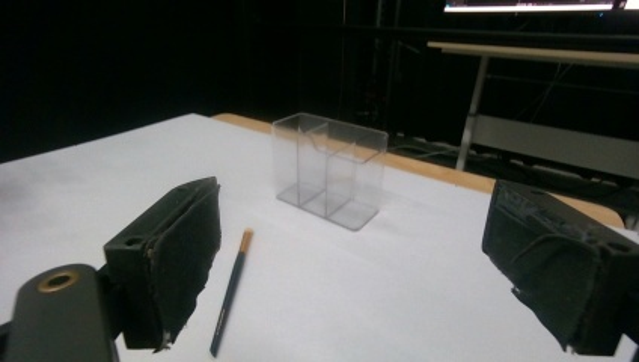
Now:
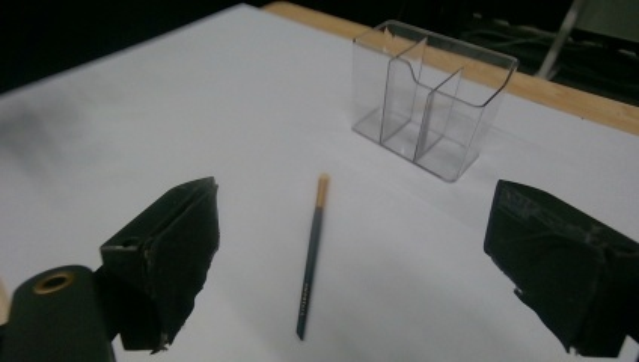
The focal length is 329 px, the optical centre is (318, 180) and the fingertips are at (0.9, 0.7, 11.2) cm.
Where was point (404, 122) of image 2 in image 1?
[319, 191]
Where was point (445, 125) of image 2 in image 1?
[351, 192]
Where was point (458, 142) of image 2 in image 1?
[363, 203]
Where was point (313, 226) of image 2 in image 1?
[234, 267]
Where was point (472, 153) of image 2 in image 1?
[372, 209]
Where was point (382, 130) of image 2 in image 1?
[299, 196]
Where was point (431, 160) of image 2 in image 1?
[340, 216]
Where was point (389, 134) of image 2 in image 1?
[306, 200]
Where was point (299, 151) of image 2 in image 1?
[228, 214]
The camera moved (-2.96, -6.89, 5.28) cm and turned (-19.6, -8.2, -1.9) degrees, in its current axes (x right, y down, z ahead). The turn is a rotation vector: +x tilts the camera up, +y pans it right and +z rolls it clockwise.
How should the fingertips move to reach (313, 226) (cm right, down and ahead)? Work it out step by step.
Same point in image 1: (234, 267)
Lens distortion: small
Without the rotation = (234, 267) rotated by (19.6, 8.2, 1.9) degrees = (284, 150)
Parallax in y = 150 - 226 = -76 px
Pixels from centre = 150 - 180 = -30 px
Depth = (focal length * move down - pixels from centre * move ahead) / parallax = (329 * (-6.89) - (-30) * 5.28) / (-76) = (-2266.81 - (-158.4)) / (-76) = -2108.41 / (-76) = 27.7 cm
Right of the camera = (x - centre x) * depth / focal length = (313 - 318) * 27.7 / 329 = -0.4 cm
Down from the camera = (y - centre y) * depth / focal length = (226 - 180) * 27.7 / 329 = 3.9 cm
From the fingertips = (right, down, depth) - fingertips = (-0.4, 3.9, 27.7) - (0.9, 0.7, 11.2) = (-1.3, 3.2, 16.5) cm
Between the fingers? no
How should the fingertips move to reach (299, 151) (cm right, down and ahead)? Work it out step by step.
Same point in image 1: (228, 214)
Lens distortion: small
Without the rotation = (228, 214) rotated by (19.6, 8.2, 1.9) degrees = (277, 98)
Parallax in y = 98 - 151 = -53 px
Pixels from centre = 98 - 180 = -82 px
Depth = (focal length * move down - pixels from centre * move ahead) / parallax = (329 * (-6.89) - (-82) * 5.28) / (-53) = (-2266.81 - (-432.96)) / (-53) = -1833.85 / (-53) = 34.6 cm
Right of the camera = (x - centre x) * depth / focal length = (299 - 318) * 34.6 / 329 = -2.0 cm
Down from the camera = (y - centre y) * depth / focal length = (151 - 180) * 34.6 / 329 = -3.0 cm
From the fingertips = (right, down, depth) - fingertips = (-2.0, -3.0, 34.6) - (0.9, 0.7, 11.2) = (-2.9, -3.7, 23.4) cm
Between the fingers? no
